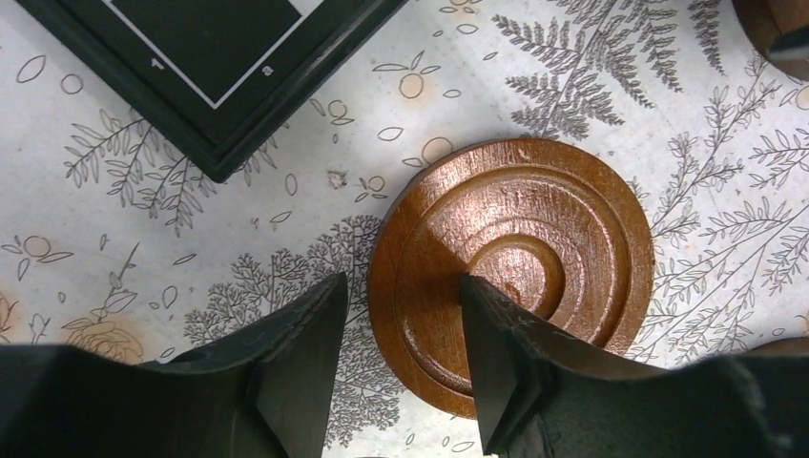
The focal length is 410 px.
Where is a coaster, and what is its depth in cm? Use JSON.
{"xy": [518, 214], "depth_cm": 14.7}
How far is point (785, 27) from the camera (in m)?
0.14
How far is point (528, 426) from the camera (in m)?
0.07
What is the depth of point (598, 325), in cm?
15.8
